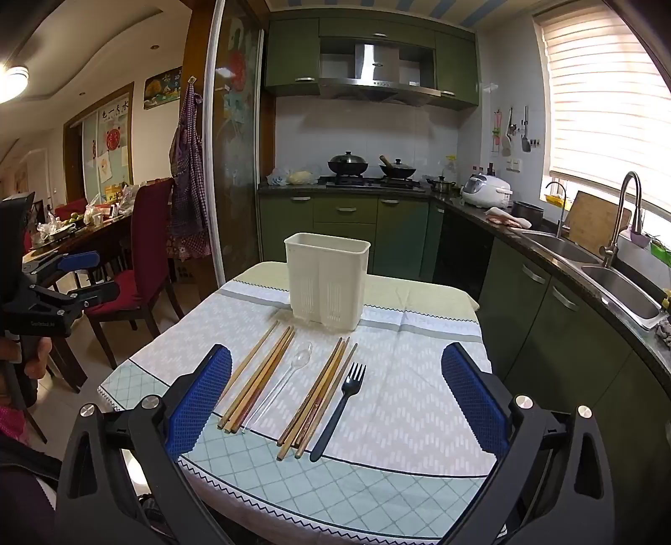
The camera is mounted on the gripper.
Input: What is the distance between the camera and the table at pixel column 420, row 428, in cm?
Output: About 28.1 cm from the camera.
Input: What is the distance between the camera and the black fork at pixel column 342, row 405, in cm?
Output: About 32.2 cm from the camera.
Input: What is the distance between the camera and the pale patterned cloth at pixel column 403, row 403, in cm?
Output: About 32.1 cm from the camera.
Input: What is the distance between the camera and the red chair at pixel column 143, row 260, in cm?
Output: About 98.2 cm from the camera.
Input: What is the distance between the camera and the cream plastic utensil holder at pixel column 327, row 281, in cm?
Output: About 43.9 cm from the camera.
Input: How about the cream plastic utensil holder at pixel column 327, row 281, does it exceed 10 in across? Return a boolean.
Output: False
